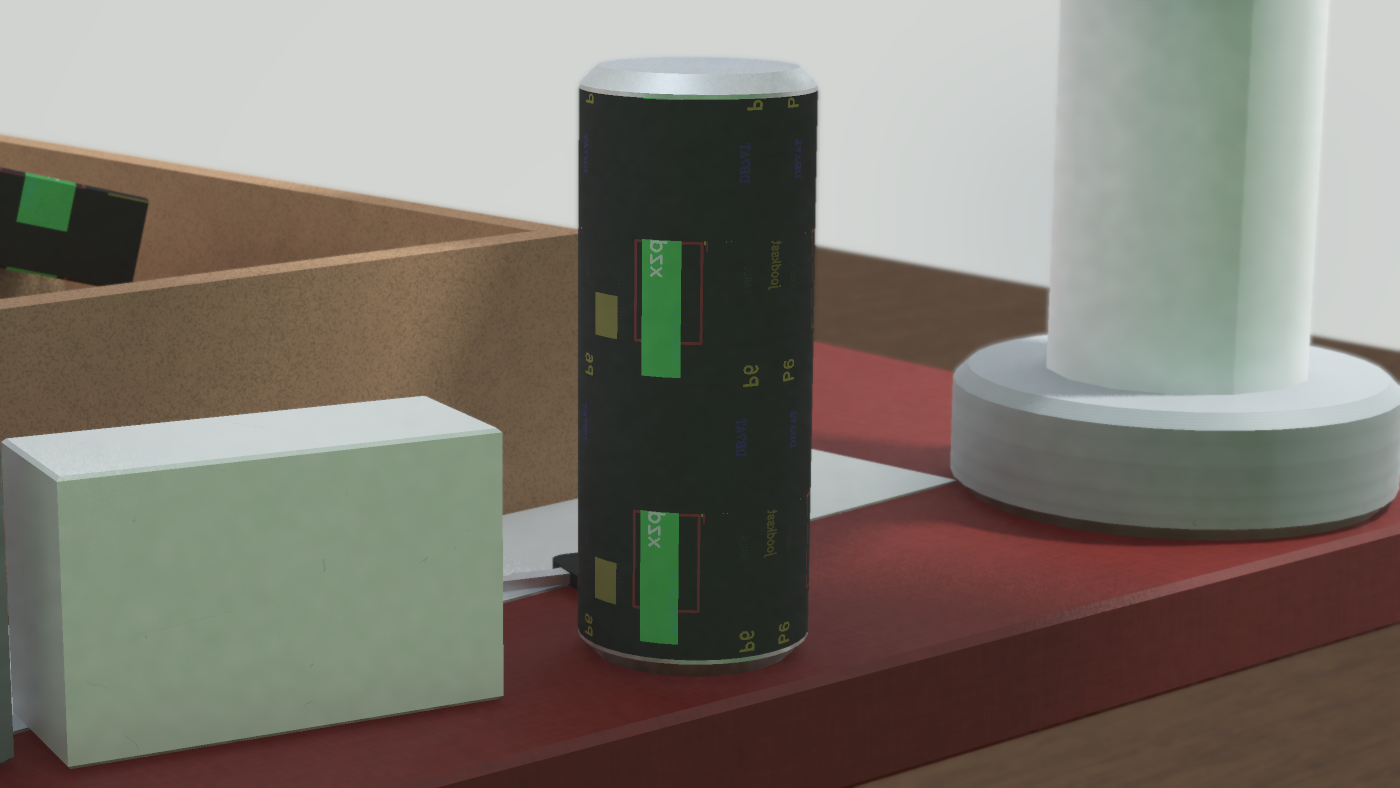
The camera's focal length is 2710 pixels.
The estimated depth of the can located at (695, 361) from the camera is 23.1 inches.
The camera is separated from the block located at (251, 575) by 21.7 inches.
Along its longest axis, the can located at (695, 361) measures 5.4 inches.
